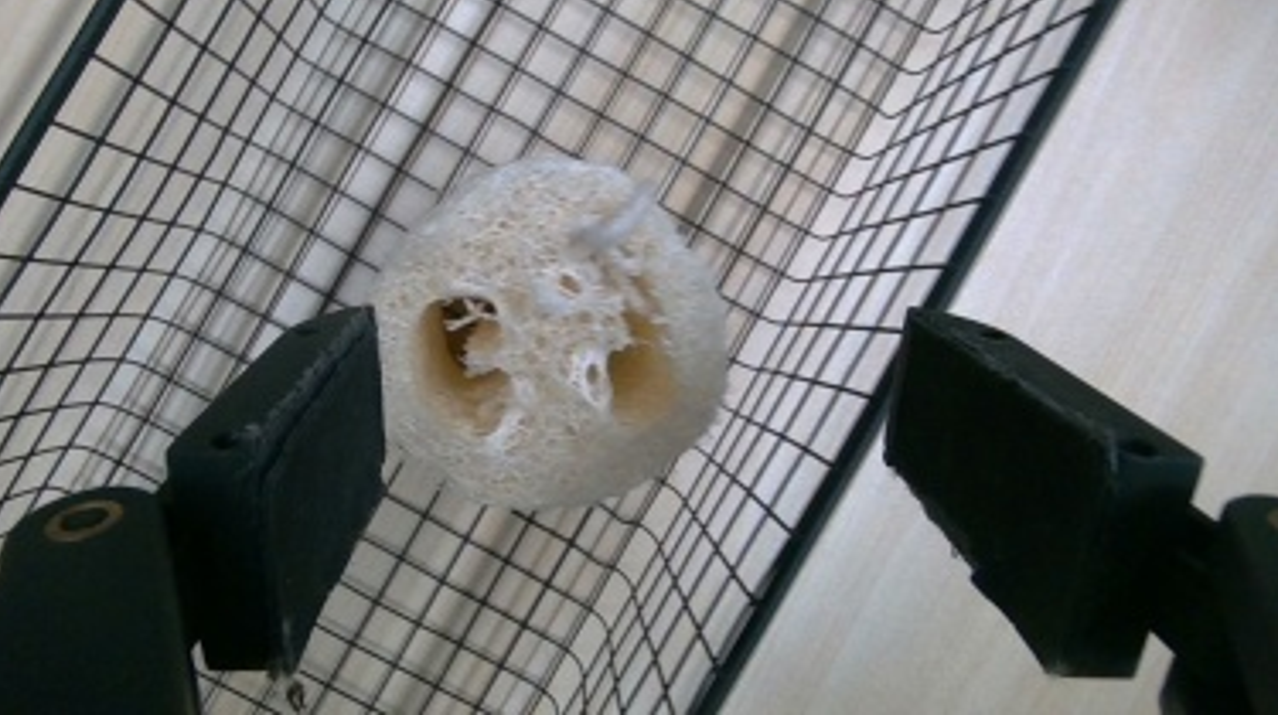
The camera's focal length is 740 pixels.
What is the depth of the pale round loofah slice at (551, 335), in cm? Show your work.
Real span ≈ 6.0 cm
Opposite edges: (529, 158), (574, 506)
Span in pixels = √((574 − 529)² + (506 − 158)²) = 351 px
Distance from the camera = focal length × real span ÷ span in pixels = 740 × 6.0 ÷ 351 = 12.6 cm
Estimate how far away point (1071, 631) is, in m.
0.07
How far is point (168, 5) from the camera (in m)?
0.20
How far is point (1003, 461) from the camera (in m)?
0.08
